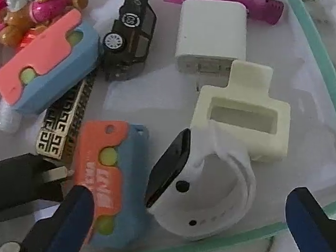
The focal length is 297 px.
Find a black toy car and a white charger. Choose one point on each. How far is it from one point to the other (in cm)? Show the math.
Black toy car: at (131, 30), depth ≈ 17.2 cm
White charger: at (213, 35), depth ≈ 17.1 cm
Gap across the image ≈ 4.9 cm
Depth gap = 17.2 - 17.1 = 0.1 cm
Straight-line distance = √(gap across the image² + depth gap²) = √(4.9² + 0.1²) = 4.9 cm
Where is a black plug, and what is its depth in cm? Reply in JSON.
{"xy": [9, 186], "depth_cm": 13.5}
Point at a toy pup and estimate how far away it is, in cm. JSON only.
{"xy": [37, 5], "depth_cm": 18.4}
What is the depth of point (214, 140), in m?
0.122
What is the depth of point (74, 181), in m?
0.153
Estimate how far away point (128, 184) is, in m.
0.152
